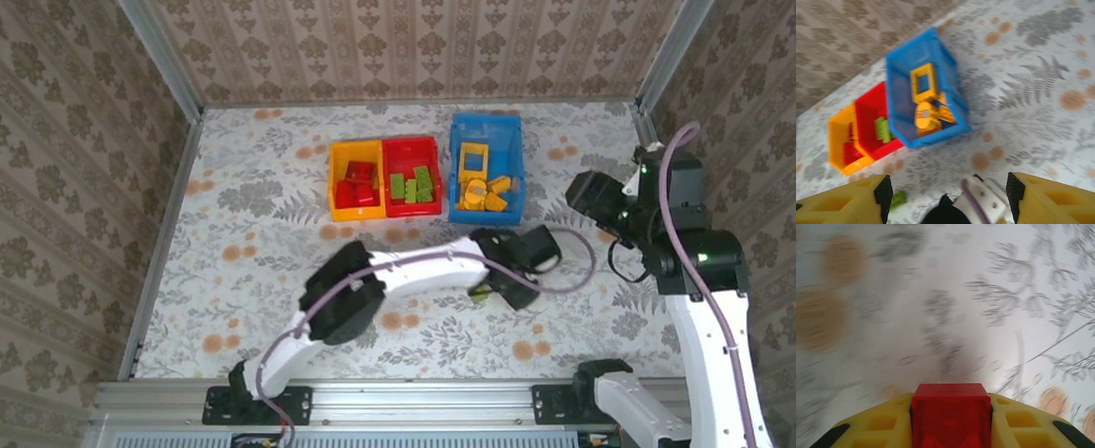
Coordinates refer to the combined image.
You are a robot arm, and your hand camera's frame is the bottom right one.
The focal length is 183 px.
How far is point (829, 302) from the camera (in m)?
0.111
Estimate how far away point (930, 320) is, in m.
0.115
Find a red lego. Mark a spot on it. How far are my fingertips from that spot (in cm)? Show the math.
Where the fingertips would meet: pixel (950, 402), depth: about 9.4 cm
Red lego: pixel (951, 404), depth: about 7.2 cm
Ahead = object depth - fingertip depth = 7.2 - 9.4 = -2.2 cm
Right of the fingertips: about 0.0 cm
Down from the fingertips: about -0.7 cm
Total distance = sqrt(ahead^2 + right^2 + down^2) = sqrt((-2.2)^2 + 0.0^2 + (-0.7)^2) = 2.3 cm
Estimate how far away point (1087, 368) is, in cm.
12.2
